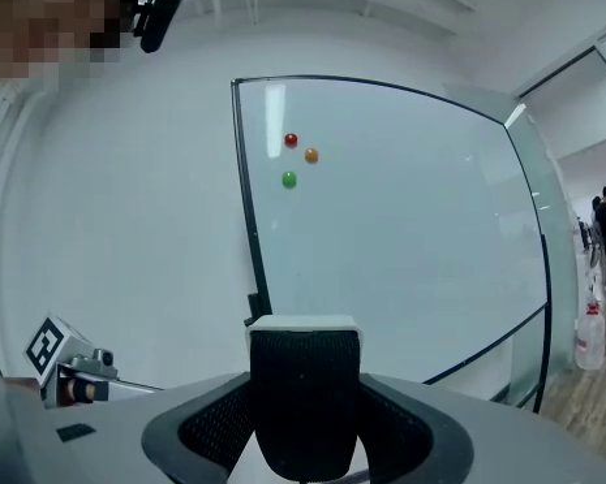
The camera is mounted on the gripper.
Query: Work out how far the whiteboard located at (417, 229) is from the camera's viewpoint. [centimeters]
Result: 45 cm
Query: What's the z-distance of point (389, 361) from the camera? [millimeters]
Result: 373 mm
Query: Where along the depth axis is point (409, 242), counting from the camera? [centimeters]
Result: 44 cm
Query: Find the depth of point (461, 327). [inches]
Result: 16 in
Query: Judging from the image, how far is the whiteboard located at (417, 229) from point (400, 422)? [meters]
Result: 0.48 m
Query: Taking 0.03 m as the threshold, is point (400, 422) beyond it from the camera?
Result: yes
